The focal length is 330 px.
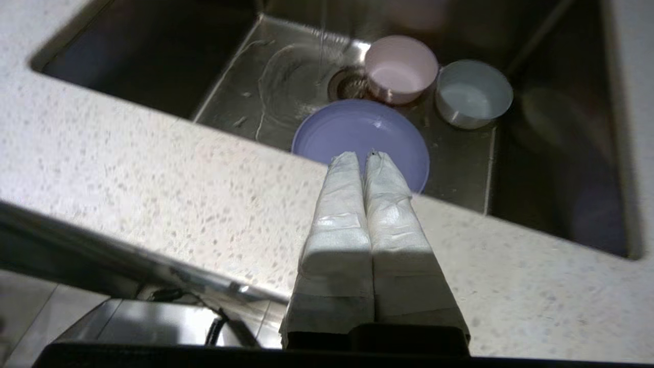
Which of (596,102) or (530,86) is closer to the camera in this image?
(596,102)

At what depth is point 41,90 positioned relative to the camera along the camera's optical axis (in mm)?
255

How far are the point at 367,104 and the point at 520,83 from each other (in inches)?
10.08

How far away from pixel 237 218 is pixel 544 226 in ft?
1.09

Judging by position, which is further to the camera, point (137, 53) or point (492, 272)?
point (137, 53)

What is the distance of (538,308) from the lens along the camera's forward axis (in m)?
0.20

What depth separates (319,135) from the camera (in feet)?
1.67

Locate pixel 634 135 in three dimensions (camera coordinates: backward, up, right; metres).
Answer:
(-0.288, 0.044, 0.270)

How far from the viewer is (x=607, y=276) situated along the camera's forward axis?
0.705 feet

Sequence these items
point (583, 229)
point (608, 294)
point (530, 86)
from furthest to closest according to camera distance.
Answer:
point (530, 86) → point (583, 229) → point (608, 294)

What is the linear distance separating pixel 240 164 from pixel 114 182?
8.6 centimetres

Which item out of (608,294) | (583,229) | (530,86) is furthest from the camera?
(530,86)

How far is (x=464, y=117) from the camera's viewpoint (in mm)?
516

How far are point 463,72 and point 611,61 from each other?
0.24 m

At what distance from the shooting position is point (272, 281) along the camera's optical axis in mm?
201

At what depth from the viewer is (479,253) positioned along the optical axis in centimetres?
21.7

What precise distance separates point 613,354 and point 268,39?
2.077ft

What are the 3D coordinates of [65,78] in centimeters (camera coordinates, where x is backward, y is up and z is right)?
(-30.8, 10.1, -25.1)

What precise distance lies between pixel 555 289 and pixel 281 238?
179 mm

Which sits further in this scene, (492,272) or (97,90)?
(97,90)

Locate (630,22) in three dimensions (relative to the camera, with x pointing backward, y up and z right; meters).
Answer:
(-0.360, 0.179, 0.333)

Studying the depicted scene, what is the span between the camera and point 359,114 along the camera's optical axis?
0.53 m

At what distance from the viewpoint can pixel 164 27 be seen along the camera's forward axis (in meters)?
0.42
